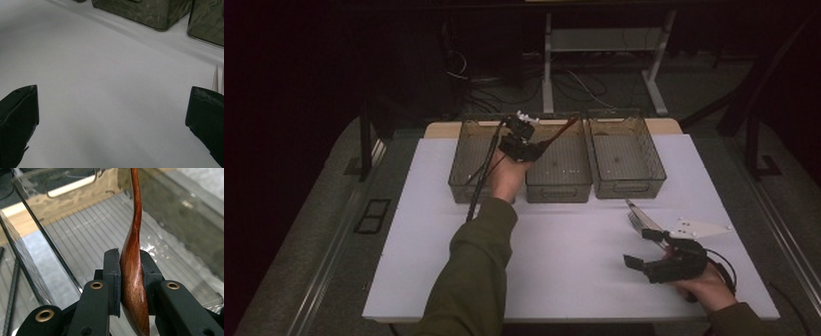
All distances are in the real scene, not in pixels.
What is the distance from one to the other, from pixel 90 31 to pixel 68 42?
0.121 ft

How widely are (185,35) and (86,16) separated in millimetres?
156

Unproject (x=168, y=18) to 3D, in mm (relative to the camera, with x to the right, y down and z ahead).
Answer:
(68, -81, 223)

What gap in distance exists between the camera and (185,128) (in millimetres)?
144

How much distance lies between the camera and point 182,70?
7.19 inches

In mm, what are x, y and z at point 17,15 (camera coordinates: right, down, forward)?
(-190, -137, 335)

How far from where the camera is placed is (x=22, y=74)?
0.22 metres

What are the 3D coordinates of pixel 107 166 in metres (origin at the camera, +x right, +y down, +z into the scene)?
(-0.004, 0.061, 0.133)

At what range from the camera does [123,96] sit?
17.2 cm

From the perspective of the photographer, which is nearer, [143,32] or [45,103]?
[45,103]

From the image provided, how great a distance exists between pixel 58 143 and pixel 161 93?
0.10m

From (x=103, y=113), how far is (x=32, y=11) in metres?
0.28

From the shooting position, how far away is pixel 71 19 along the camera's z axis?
0.29 meters

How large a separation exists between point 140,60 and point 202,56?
0.204 feet

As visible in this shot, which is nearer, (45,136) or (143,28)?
(45,136)

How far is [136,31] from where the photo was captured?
23.9 centimetres

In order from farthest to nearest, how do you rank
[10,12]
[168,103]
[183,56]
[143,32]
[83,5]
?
[10,12] → [83,5] → [143,32] → [183,56] → [168,103]

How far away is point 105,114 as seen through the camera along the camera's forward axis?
0.16m

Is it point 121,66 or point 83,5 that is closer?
point 121,66

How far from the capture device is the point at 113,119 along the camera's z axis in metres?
0.16

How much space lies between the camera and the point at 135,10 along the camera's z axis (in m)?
0.24

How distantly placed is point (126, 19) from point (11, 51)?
18.2 cm

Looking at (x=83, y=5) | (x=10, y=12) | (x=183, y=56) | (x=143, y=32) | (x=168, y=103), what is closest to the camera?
(x=168, y=103)
